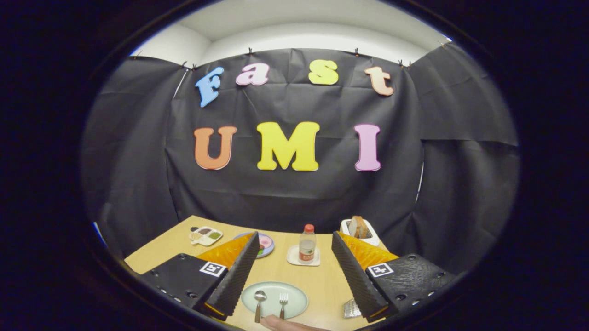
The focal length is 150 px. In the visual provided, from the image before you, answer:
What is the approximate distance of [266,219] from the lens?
2.764 ft

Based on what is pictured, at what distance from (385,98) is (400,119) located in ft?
0.636

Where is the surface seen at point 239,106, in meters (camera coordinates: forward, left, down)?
(0.798, 0.369, -0.445)

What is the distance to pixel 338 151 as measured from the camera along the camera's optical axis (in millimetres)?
801

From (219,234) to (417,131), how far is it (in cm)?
139.2

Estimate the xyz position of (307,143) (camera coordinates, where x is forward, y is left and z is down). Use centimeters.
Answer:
(80.5, -4.8, -15.9)

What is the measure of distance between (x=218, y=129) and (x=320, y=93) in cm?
68.4

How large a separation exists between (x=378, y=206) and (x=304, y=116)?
0.771m

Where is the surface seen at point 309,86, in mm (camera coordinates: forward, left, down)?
(780, -68, -579)

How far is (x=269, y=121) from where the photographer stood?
80.3cm

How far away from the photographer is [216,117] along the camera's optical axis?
0.804 meters

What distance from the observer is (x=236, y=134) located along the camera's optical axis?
2.663 feet

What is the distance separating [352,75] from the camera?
765mm

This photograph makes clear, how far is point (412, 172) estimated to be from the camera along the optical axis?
74.9 centimetres

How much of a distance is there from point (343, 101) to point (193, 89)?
114.7 centimetres

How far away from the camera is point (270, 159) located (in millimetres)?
818

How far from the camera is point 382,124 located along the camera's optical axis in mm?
763

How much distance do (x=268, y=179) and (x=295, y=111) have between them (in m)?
0.473
